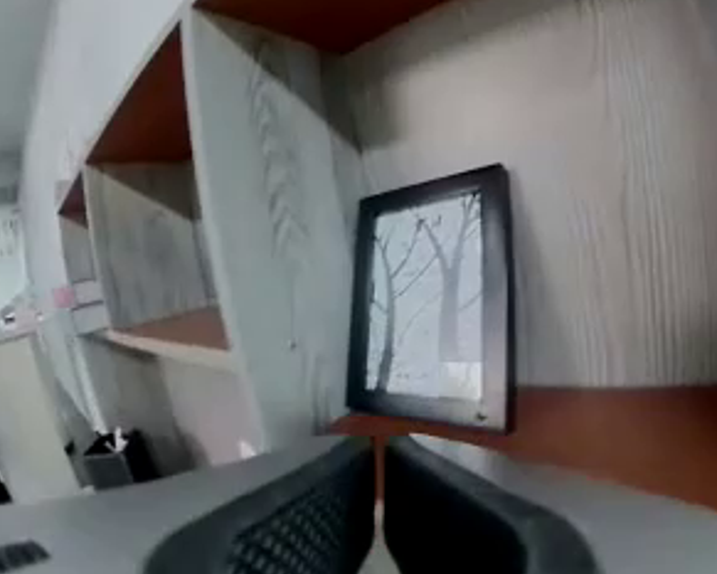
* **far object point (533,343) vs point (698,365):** point (533,343)
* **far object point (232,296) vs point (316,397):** point (316,397)
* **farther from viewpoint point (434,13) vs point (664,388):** point (434,13)
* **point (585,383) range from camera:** 7.8 inches
